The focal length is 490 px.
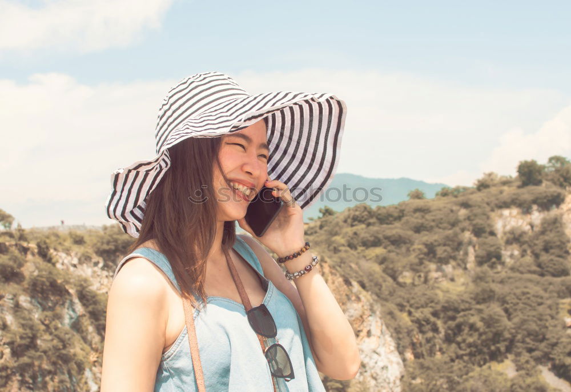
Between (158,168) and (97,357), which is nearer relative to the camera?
(158,168)

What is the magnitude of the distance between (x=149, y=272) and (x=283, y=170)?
90 cm

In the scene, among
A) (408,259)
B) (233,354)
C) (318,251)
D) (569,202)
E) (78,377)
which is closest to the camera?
(233,354)

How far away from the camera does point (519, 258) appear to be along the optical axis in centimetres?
4722

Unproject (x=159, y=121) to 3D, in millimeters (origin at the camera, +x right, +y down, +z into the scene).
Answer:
(-447, -265, 1745)

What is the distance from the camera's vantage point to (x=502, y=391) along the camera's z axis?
91.9 feet

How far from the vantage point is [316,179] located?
205cm

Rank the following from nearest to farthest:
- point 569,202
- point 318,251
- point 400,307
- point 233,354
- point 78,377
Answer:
point 233,354
point 78,377
point 318,251
point 400,307
point 569,202

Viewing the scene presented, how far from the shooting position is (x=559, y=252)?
1783 inches

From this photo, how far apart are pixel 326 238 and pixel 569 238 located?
82.0 feet

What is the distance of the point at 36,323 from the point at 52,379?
1.80 m

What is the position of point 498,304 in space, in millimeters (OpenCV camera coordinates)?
(15917, 8097, 36781)

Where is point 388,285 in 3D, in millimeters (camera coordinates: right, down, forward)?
(7431, 6443, 35438)

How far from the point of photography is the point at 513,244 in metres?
48.9

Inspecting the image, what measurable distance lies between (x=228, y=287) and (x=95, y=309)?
17372 millimetres

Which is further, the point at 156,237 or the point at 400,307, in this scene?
the point at 400,307

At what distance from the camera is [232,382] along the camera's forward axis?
4.47 feet

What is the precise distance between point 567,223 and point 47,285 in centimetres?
4908

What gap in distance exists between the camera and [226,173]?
1.60 meters

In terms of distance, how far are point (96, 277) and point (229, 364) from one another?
18.9 metres

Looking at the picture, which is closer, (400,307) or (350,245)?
(400,307)

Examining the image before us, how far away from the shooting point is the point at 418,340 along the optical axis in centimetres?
3272

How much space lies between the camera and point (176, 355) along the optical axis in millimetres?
1323
